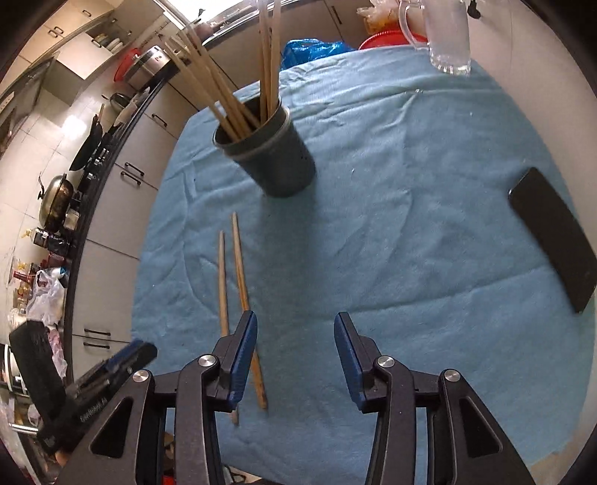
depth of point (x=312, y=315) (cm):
21.4
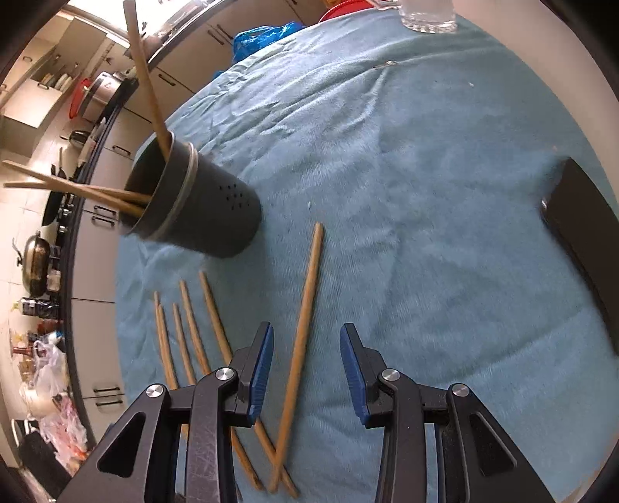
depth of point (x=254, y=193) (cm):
20.2
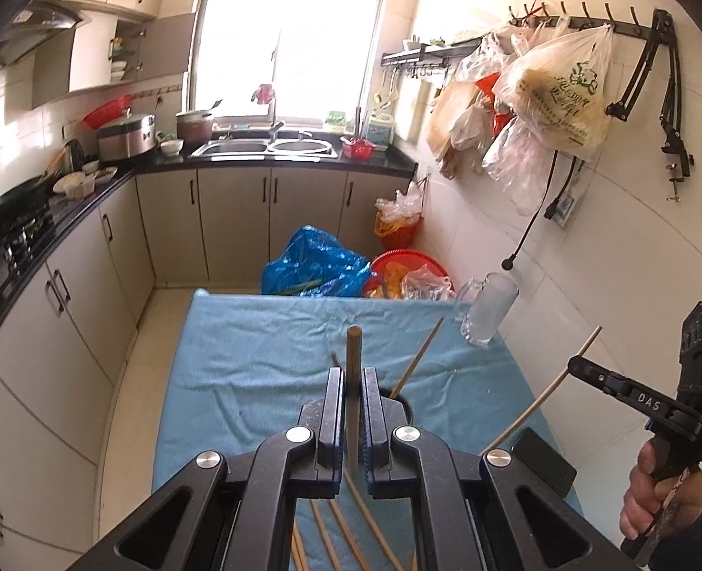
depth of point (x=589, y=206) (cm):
48.9
